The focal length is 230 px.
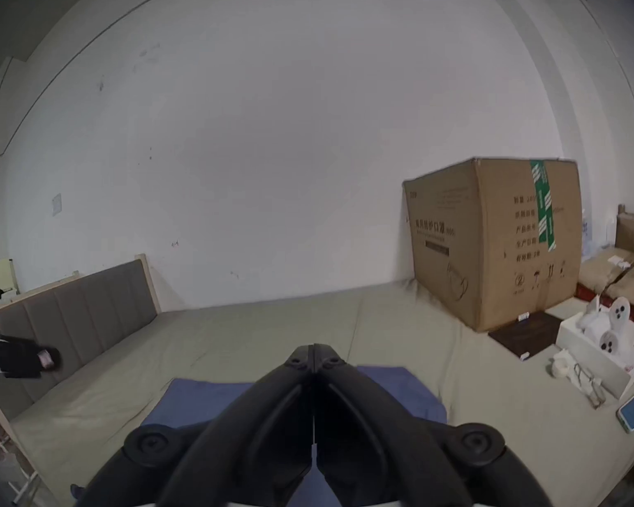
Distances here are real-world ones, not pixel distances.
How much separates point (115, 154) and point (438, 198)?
185.3cm

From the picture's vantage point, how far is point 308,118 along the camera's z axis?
1.031m

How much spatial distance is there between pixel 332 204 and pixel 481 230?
71.5cm

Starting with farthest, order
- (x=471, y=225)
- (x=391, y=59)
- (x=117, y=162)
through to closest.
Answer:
(x=117, y=162), (x=391, y=59), (x=471, y=225)

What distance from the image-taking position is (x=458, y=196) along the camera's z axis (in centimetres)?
59.9

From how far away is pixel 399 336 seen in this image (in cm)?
64.6

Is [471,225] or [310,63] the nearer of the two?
[471,225]

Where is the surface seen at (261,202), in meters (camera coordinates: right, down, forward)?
(-0.272, -0.252, 1.112)

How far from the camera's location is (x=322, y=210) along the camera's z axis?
111.1 cm

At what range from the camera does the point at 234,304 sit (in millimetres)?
1199

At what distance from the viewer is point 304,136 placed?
1.048 metres

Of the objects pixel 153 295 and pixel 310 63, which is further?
pixel 153 295

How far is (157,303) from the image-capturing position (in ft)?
4.000

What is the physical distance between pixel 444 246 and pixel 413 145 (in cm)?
59.4

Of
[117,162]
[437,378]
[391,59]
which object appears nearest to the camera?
[437,378]

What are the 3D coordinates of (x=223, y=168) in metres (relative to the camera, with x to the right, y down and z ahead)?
(-0.479, -0.435, 1.086)

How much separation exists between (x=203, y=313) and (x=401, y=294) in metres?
0.984

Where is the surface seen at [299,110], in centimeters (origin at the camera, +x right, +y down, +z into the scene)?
(-8.2, -71.2, 102.4)

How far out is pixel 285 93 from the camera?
39.65 inches

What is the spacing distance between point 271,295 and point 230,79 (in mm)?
1214

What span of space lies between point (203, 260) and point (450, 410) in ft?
4.068

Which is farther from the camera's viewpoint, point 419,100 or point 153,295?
point 153,295

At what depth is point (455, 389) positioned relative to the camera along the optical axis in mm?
382
